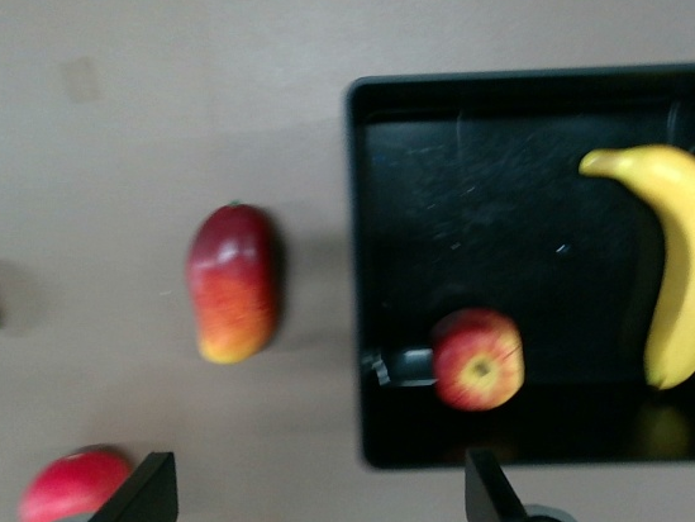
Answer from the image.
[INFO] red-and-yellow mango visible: true
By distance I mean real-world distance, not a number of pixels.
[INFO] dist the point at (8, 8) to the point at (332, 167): 25.4 cm
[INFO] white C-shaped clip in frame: false
